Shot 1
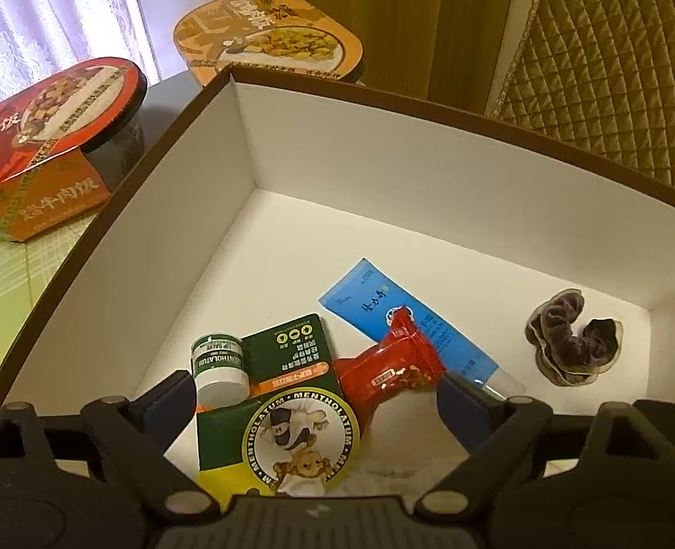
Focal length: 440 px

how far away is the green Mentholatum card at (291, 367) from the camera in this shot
25.8 centimetres
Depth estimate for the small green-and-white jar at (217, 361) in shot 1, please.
23.7 centimetres
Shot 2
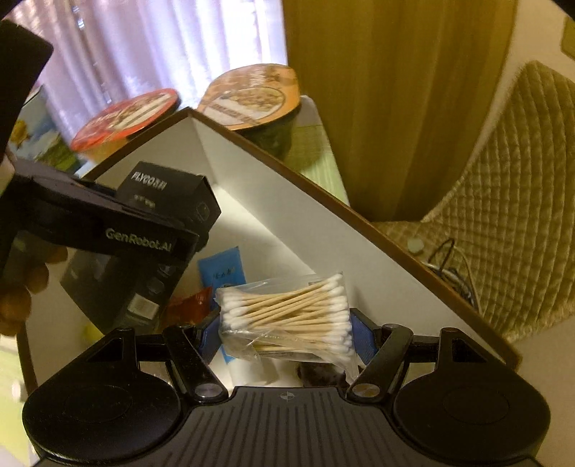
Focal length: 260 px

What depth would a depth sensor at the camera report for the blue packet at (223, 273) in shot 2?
26.1 centimetres
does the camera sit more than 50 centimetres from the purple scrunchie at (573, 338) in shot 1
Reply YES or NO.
NO
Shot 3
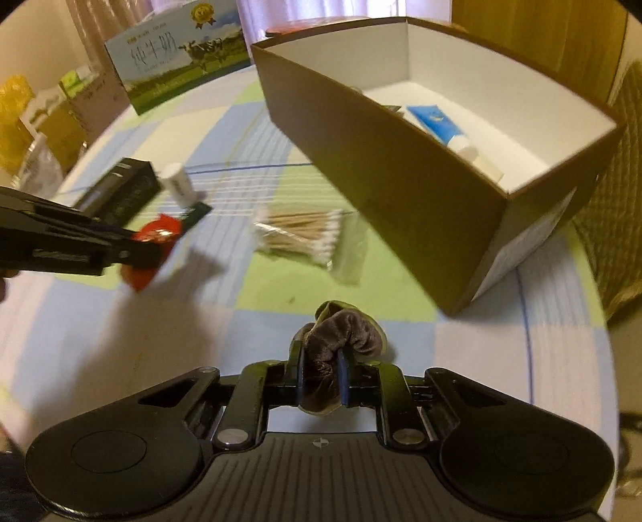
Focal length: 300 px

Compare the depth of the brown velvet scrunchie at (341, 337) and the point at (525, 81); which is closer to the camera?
the brown velvet scrunchie at (341, 337)
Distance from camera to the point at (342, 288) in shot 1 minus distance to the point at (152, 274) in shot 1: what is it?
5.3 centimetres
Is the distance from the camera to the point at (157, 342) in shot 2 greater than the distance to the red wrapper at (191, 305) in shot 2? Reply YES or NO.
NO
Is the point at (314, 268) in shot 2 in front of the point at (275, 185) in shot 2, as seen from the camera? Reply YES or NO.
NO
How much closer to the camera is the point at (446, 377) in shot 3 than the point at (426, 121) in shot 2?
42.9 centimetres
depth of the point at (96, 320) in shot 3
23.6 centimetres
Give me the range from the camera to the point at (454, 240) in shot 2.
61.5 centimetres
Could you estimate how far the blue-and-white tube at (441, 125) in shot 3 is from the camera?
29.6 centimetres
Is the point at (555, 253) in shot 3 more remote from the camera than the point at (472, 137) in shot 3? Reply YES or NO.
NO
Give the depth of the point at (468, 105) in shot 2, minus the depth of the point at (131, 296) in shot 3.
21.6 centimetres
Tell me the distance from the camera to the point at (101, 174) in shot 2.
22.3 centimetres
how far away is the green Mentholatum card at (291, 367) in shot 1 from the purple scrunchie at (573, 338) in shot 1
17.7 centimetres
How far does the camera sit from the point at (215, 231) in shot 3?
27.3 centimetres
